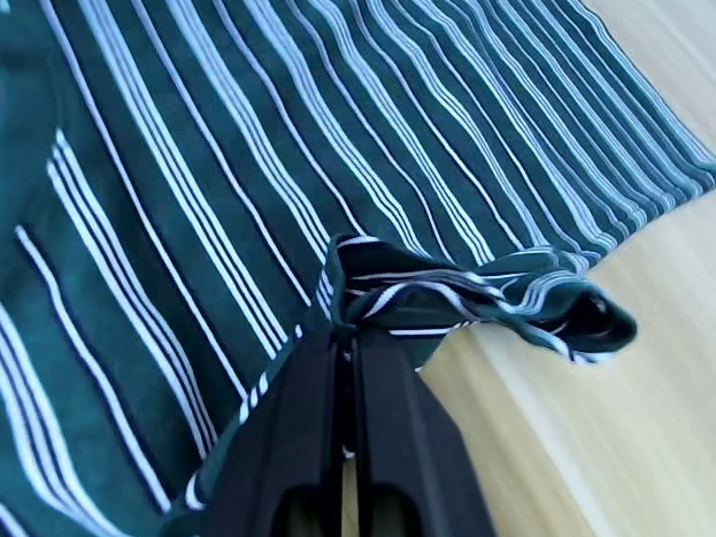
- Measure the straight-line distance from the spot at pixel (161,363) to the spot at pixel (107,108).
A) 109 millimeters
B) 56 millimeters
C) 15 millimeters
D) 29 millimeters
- A
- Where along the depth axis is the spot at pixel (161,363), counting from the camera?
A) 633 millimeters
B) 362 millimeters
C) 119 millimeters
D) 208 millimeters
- C
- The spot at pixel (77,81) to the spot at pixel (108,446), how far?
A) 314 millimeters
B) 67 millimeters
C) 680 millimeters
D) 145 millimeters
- D
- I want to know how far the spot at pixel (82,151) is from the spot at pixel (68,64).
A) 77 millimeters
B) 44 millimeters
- B
